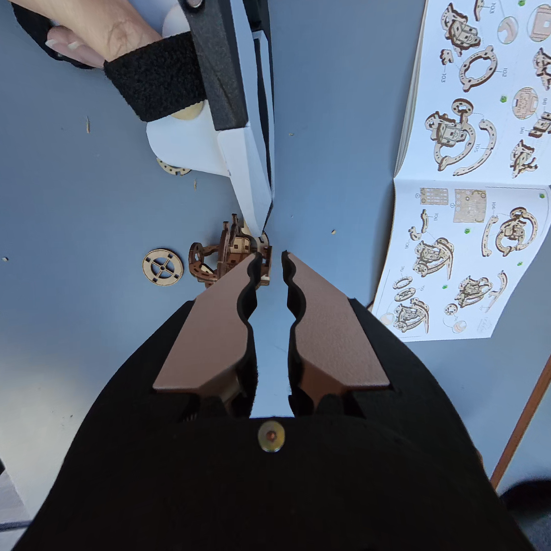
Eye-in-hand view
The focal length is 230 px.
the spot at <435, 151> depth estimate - 17.0 centimeters.
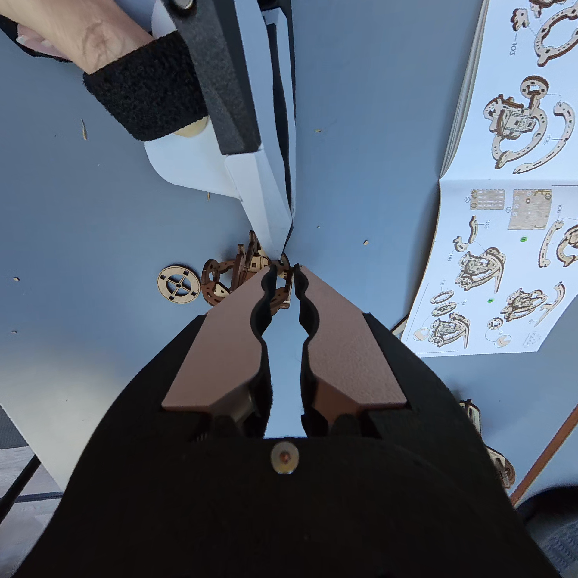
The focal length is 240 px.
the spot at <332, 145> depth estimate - 14.7 centimeters.
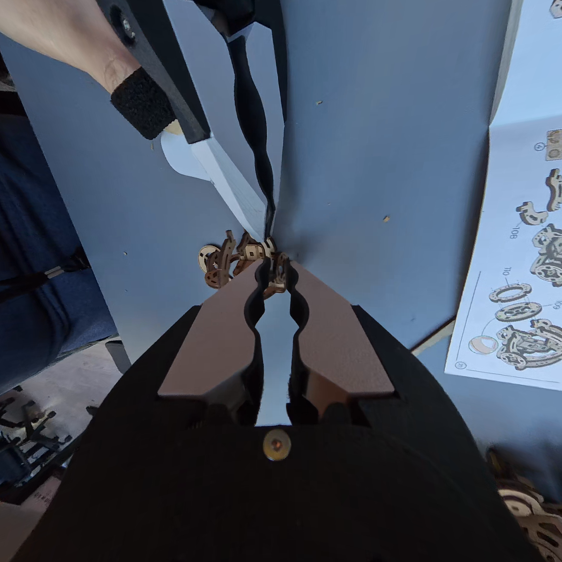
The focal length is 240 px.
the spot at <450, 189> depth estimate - 13.0 centimeters.
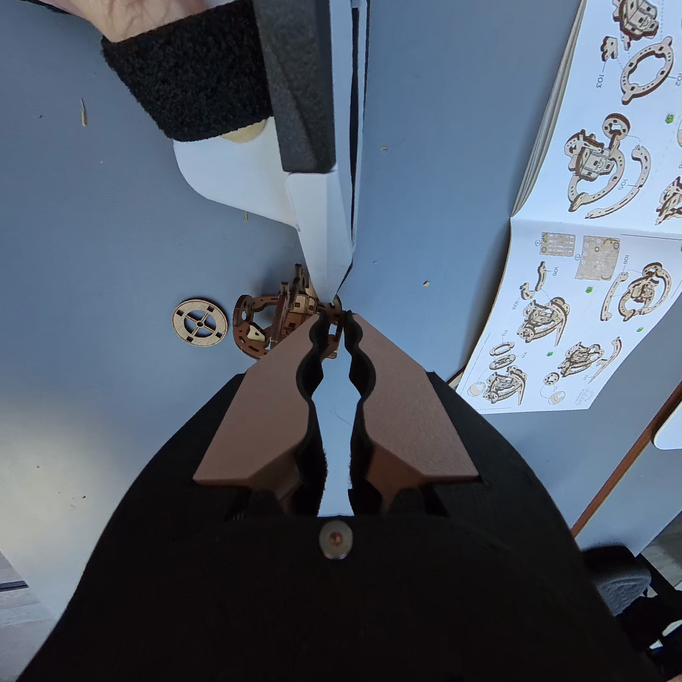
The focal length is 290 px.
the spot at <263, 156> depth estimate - 8.9 centimeters.
